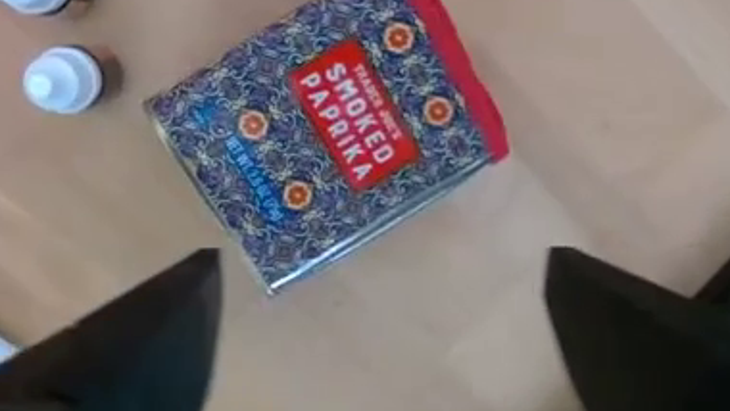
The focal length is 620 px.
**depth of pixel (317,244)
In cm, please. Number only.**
17.1

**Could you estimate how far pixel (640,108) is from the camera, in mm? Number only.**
225

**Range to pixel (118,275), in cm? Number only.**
20.8

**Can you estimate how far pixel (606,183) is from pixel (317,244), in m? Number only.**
0.118

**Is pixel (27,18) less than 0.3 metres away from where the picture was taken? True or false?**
true

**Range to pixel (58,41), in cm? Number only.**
18.5

